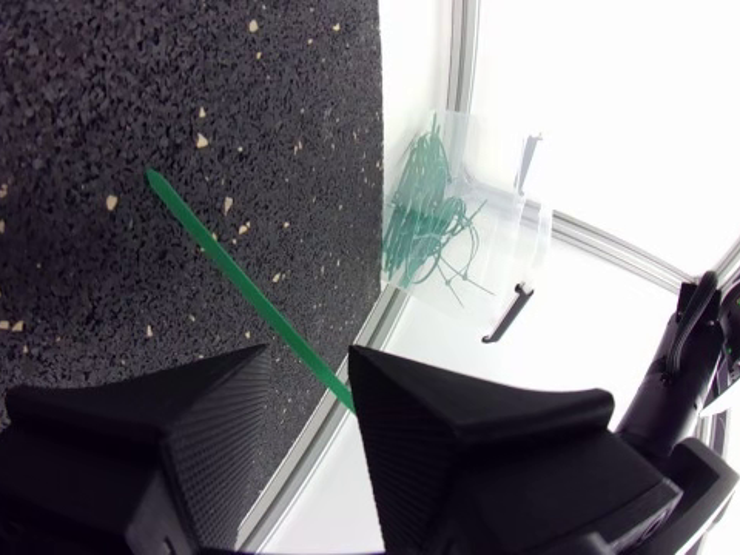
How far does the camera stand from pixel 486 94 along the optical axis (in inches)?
22.03

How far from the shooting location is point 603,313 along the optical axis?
598 mm

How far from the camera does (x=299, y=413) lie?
1.119ft

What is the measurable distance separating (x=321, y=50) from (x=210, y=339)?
0.154 m

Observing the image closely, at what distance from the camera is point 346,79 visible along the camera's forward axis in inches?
7.13

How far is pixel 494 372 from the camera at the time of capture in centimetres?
54.7

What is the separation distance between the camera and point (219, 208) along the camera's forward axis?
0.127 meters

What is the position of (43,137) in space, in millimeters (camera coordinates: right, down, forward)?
(-76, -33, 51)

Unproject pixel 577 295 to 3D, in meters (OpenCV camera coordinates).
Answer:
(0.425, 0.040, 0.623)

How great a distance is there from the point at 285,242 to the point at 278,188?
0.120 feet

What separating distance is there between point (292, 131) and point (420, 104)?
304 mm

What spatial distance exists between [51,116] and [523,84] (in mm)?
650

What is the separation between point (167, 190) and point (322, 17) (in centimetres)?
11.6

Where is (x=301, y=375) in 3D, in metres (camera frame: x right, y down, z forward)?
(-0.059, 0.088, 0.301)

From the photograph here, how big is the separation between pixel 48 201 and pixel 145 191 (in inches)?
1.34

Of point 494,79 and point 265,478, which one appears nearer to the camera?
point 265,478

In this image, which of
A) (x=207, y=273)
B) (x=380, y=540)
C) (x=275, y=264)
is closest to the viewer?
(x=207, y=273)

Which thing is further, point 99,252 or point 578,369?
point 578,369

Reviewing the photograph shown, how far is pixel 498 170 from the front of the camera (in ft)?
1.209

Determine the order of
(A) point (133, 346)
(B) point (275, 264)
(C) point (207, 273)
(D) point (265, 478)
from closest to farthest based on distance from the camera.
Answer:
(A) point (133, 346) < (C) point (207, 273) < (B) point (275, 264) < (D) point (265, 478)

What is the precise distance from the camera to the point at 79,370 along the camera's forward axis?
0.272 feet

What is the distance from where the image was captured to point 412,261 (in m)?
0.417

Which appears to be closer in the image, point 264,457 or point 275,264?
point 275,264
